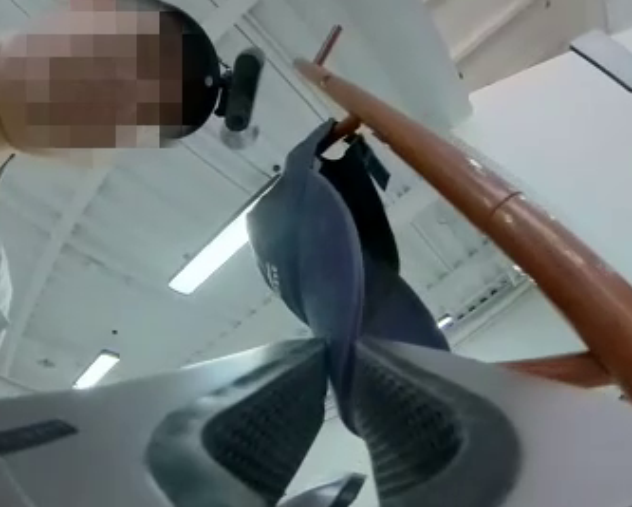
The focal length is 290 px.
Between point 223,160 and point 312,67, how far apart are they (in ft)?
5.332

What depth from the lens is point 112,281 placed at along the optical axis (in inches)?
96.96

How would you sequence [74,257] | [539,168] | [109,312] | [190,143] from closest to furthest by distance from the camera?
[539,168]
[190,143]
[74,257]
[109,312]

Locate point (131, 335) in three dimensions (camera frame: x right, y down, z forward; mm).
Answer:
(-2116, 1001, 3072)

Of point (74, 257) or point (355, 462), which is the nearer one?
point (74, 257)

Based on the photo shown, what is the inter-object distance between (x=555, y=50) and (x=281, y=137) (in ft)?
25.151

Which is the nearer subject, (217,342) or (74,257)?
(74,257)

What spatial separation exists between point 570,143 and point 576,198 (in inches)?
18.89

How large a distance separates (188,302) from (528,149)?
325.4 centimetres

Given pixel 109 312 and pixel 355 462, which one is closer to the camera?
pixel 109 312

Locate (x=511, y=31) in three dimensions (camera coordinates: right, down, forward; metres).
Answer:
(4.185, -4.571, 4.190)

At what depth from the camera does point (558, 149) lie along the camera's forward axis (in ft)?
4.420

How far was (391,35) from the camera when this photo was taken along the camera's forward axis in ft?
4.566

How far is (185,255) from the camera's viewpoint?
244.8cm

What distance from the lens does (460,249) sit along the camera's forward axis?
3.499m

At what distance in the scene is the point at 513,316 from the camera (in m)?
4.437

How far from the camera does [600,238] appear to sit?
3.340 feet

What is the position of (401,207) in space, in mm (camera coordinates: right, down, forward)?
(784, -406, 2544)

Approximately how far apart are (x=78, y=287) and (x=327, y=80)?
10.247 feet

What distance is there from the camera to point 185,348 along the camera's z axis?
3526 millimetres

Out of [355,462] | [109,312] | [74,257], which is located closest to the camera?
[74,257]

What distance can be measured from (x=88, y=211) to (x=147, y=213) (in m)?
0.476

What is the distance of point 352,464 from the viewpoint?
4.141m
